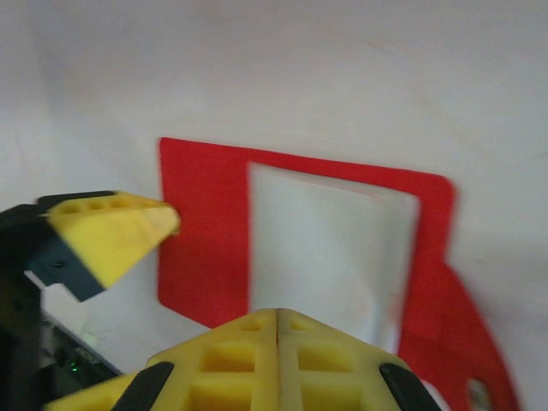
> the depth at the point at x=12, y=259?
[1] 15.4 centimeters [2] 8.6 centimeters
1
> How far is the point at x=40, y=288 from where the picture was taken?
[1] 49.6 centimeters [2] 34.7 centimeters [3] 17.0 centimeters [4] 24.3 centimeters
3
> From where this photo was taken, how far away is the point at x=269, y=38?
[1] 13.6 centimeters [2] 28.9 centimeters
1
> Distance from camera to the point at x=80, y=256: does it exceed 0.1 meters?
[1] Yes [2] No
1
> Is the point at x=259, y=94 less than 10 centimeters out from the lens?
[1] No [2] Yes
1
